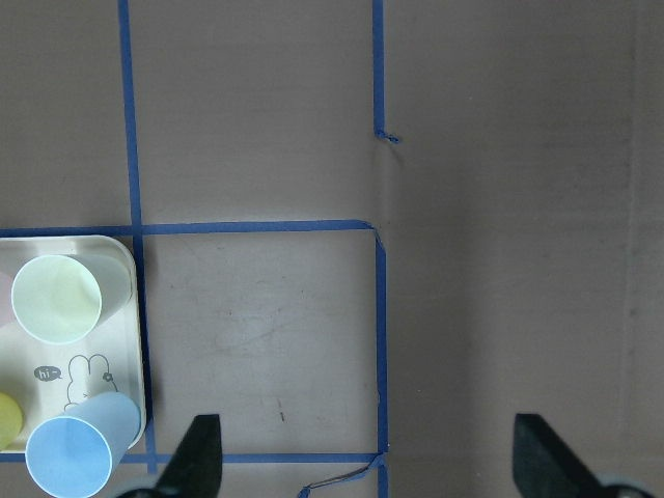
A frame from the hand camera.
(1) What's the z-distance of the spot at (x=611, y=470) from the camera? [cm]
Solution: 48.6 centimetres.
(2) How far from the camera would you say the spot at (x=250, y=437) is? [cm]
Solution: 49.5 centimetres.
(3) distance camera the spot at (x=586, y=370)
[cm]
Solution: 47.6 centimetres.
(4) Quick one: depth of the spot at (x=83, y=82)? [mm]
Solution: 463 millimetres.
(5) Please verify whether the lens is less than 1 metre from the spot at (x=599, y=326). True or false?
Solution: True.
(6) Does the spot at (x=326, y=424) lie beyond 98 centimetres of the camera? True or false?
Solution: False.
